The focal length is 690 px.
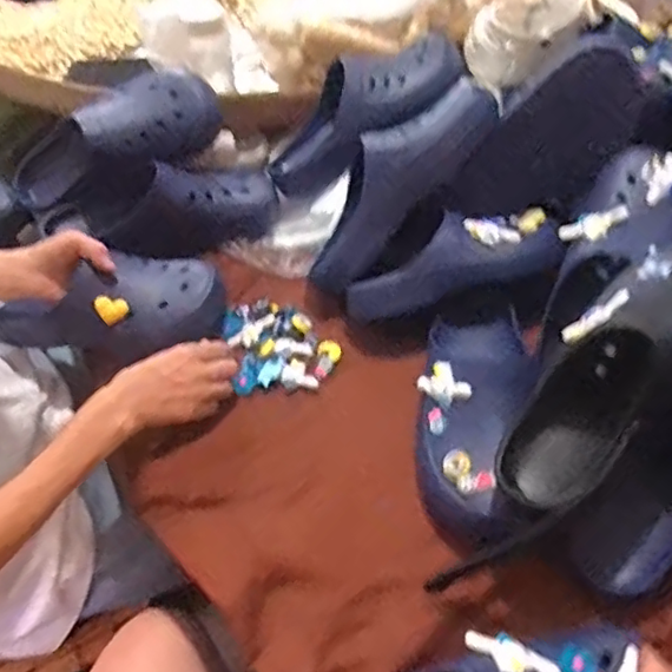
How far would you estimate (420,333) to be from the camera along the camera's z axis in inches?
28.99

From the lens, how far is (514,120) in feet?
2.441

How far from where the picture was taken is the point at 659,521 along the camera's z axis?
56.4 cm

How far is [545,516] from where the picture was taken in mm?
522

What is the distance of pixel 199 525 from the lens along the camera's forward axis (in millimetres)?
635

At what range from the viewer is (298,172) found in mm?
884

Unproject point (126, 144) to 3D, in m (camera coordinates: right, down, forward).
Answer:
(-0.250, -0.229, 0.820)

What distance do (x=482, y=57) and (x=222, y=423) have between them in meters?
0.628

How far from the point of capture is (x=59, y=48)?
44.74 inches

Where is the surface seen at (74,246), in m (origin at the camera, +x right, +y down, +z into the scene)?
(-0.271, -0.092, 0.711)

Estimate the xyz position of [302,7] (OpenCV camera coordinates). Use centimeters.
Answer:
(-4.4, -42.7, 89.2)

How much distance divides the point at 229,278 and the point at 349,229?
158 millimetres

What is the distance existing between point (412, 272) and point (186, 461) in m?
0.298

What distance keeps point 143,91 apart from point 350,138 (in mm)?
261

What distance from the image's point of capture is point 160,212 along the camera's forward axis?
0.824 meters

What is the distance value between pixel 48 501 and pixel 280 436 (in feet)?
0.716

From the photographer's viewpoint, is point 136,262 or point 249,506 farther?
point 136,262

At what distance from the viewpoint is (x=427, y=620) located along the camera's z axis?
571 mm

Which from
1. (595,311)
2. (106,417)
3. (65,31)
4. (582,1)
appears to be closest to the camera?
(595,311)

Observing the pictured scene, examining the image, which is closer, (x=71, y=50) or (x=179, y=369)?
(x=179, y=369)

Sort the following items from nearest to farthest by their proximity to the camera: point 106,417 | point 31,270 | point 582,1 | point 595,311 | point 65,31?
point 595,311, point 106,417, point 31,270, point 582,1, point 65,31

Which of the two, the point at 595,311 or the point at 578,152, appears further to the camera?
the point at 578,152

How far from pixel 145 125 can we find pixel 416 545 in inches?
22.47
